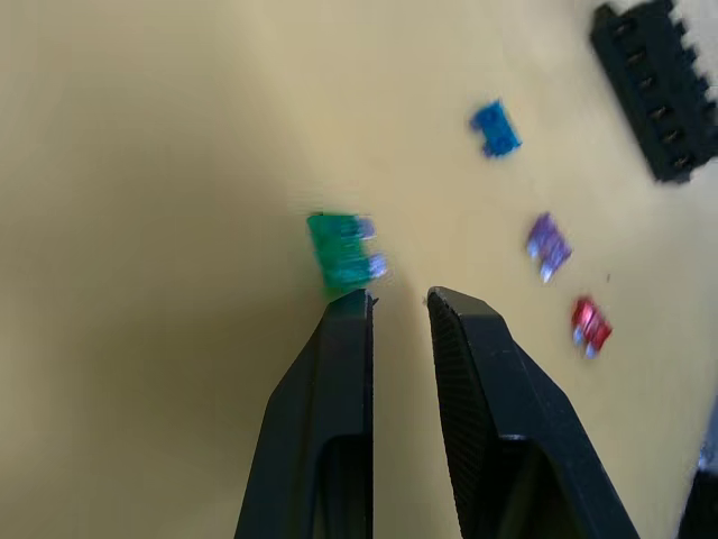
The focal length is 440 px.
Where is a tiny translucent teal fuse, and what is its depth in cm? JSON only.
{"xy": [489, 120], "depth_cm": 14.9}
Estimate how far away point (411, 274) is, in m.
0.115
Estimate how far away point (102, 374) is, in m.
0.077
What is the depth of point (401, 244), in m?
0.116
